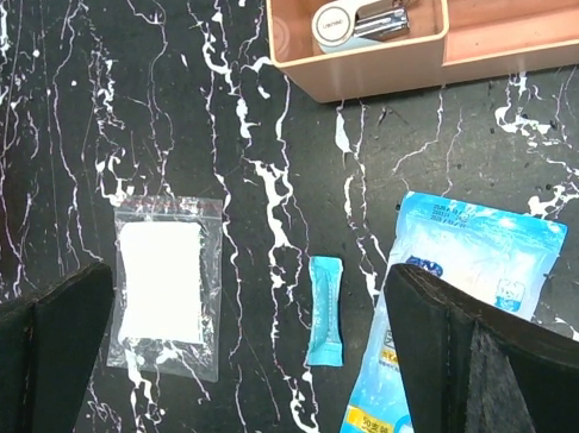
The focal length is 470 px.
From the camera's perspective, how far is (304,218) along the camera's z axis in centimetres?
32.3

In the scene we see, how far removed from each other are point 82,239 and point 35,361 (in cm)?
30.4

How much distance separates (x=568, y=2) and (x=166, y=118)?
10.49 inches

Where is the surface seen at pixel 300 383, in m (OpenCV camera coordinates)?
(0.008, 0.117, 0.326)

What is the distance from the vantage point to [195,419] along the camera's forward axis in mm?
350

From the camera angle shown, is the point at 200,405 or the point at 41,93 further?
the point at 41,93

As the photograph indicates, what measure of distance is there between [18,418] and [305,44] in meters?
0.261

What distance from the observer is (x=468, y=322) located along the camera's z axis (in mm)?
94

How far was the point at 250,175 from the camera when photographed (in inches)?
13.13

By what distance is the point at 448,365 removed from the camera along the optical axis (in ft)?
0.332

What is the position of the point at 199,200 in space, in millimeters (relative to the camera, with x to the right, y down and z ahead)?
(-66, -12, 342)

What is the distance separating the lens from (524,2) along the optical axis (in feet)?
0.830

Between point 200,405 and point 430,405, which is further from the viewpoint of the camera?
point 200,405

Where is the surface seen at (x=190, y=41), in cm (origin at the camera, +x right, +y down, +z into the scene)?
(-7.4, -13.1, 34.5)

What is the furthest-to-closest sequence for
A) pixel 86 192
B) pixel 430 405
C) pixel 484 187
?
pixel 86 192 → pixel 484 187 → pixel 430 405

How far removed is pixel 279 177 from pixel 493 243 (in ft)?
0.469

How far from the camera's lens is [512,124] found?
0.285 metres

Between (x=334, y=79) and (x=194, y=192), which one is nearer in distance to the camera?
(x=334, y=79)

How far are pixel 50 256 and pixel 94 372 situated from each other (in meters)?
0.104

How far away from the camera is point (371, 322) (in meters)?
0.310

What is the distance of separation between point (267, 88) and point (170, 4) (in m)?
0.104

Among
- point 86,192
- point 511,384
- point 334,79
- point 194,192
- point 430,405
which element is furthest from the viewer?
point 86,192

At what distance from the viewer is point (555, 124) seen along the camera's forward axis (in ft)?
0.912
